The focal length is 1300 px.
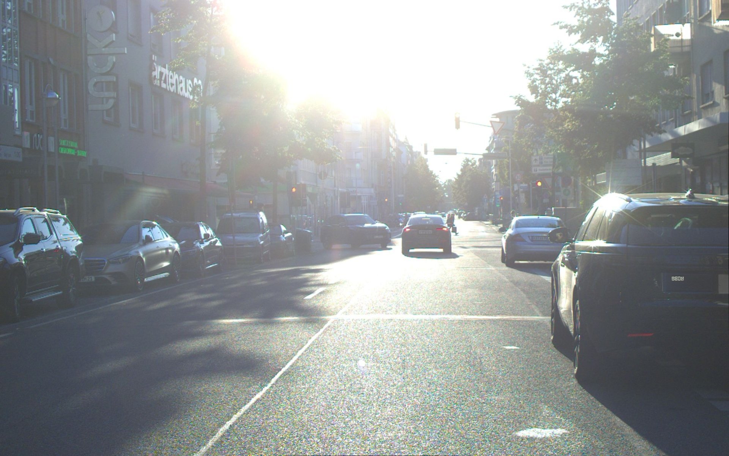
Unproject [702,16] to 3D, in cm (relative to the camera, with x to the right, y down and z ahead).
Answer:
(1242, -748, 4742)

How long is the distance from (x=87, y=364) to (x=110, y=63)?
2836cm

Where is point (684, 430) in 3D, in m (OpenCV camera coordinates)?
(2.25, 1.44, 9.08)

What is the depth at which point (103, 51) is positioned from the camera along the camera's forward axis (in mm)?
38953

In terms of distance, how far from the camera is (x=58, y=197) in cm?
3484

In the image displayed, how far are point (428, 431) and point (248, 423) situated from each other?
4.37 feet

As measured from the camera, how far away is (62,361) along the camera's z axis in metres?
14.2

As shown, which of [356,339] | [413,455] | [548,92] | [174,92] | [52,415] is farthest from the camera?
[548,92]

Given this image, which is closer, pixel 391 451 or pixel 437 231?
pixel 391 451

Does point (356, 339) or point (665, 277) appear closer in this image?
point (665, 277)

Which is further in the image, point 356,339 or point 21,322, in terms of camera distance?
point 21,322

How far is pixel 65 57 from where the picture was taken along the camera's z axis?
3627cm

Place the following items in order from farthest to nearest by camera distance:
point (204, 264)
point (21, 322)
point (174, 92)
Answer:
point (174, 92), point (204, 264), point (21, 322)

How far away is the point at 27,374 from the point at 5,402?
2.01m

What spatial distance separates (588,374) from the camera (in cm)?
1124

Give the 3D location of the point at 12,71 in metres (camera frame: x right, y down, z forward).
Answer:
(-8.28, -3.57, 30.82)

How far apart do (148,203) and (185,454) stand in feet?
122

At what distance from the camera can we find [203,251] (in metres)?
32.6

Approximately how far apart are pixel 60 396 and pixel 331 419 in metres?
2.89

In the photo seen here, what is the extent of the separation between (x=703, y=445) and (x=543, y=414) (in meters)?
1.47

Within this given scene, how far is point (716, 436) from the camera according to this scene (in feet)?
29.2

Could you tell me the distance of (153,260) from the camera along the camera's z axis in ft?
89.3

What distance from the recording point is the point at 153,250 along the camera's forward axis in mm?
27098
